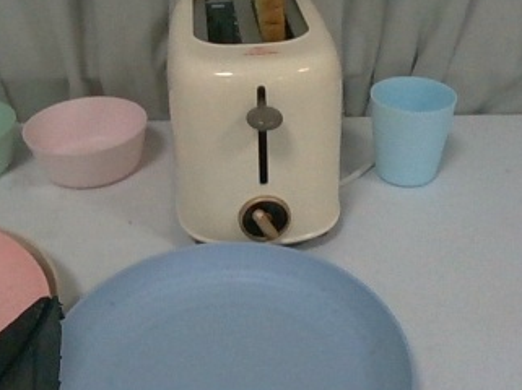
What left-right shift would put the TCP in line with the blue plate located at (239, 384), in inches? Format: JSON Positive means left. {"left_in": 0.5}
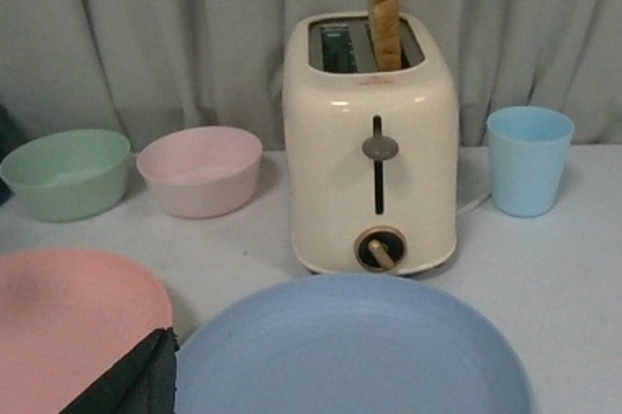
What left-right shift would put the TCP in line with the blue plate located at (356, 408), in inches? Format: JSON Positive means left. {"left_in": 0.5}
